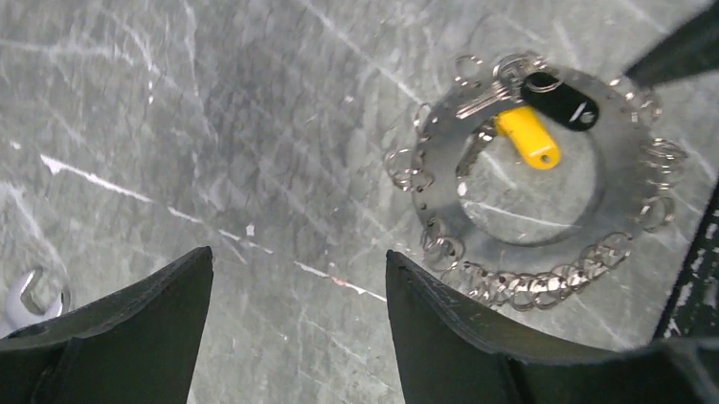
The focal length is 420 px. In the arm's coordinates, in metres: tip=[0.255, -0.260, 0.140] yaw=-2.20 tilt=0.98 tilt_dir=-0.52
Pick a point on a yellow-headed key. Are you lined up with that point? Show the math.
Yellow-headed key: at (529, 137)
Spot straight below the gripper: (337, 252)
Offset right in the picture: about 0.119 m
Offset up in the picture: about 0.071 m
Picture right, in the arm's axes = (cos(yaw), sin(yaw)) = (cos(-2.20), sin(-2.20)) = (-0.589, -0.808)
Picture up, in the arm's axes = (-sin(yaw), cos(yaw)) = (0.808, -0.589)
Move = offset right * picture right + offset up * picture up = 0.119 * (-0.589, -0.808) + 0.071 * (0.808, -0.589) = (-0.013, -0.138) m
New position = tip + move = (0.255, -0.260) + (-0.013, -0.138) = (0.242, -0.398) m
Length of the move = sqrt((-0.013)^2 + (-0.138)^2) = 0.139 m
Lined up (within 0.02 m)? 0.139 >= 0.02, so no
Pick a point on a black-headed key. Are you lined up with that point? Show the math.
Black-headed key: at (561, 99)
Spot straight below the gripper: (337, 252)
Offset right in the picture: about 0.137 m
Offset up in the picture: about 0.094 m
Picture right, in the arm's axes = (cos(yaw), sin(yaw)) = (cos(-2.20), sin(-2.20)) = (-0.589, -0.808)
Picture up, in the arm's axes = (-sin(yaw), cos(yaw)) = (0.808, -0.589)
Move = offset right * picture right + offset up * picture up = 0.137 * (-0.589, -0.808) + 0.094 * (0.808, -0.589) = (-0.005, -0.166) m
New position = tip + move = (0.255, -0.260) + (-0.005, -0.166) = (0.250, -0.426) m
Length of the move = sqrt((-0.005)^2 + (-0.166)^2) = 0.166 m
Lined up (within 0.02 m)? 0.166 >= 0.02, so no
